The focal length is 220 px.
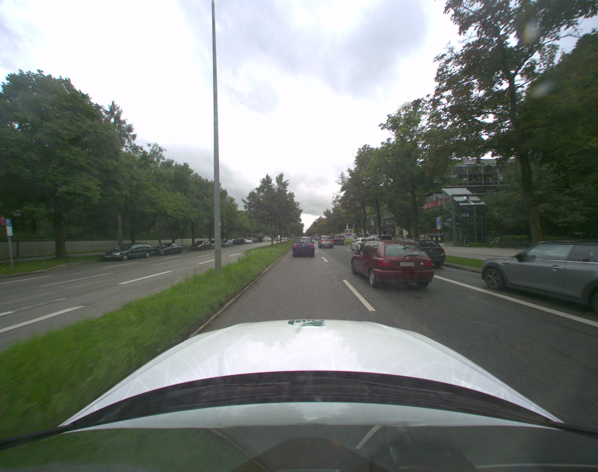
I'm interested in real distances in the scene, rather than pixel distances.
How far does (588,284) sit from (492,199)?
22128mm

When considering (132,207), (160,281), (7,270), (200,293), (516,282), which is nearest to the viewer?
(200,293)

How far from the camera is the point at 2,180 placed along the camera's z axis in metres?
15.5

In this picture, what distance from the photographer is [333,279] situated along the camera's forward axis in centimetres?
793

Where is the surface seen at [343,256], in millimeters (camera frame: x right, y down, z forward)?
(3123, 1653, 17463)

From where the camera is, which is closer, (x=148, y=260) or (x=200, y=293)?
(x=200, y=293)

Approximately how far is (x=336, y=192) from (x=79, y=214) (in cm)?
3935

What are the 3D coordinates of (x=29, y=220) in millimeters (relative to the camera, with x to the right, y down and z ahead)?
(-60279, -3103, 49363)

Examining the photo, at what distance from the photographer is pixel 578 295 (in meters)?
4.41

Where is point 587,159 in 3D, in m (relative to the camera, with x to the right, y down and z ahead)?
(23.76, -6.19, 18.69)

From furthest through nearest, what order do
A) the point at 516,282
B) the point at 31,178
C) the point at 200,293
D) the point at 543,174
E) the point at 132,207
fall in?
the point at 132,207 > the point at 543,174 > the point at 31,178 > the point at 516,282 > the point at 200,293

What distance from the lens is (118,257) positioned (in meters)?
19.1

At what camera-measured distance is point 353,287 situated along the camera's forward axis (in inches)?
257

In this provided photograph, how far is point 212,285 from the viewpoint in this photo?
17.0ft

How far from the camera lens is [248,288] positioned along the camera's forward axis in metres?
6.52

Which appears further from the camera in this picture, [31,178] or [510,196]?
[510,196]

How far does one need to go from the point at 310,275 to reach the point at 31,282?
38.0 ft

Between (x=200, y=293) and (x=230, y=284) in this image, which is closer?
(x=200, y=293)

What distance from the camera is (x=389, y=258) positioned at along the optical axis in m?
5.69

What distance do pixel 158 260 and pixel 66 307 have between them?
584 inches

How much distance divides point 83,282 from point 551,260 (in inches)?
564

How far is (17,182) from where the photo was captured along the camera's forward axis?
1597 cm

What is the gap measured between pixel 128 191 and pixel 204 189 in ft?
64.8
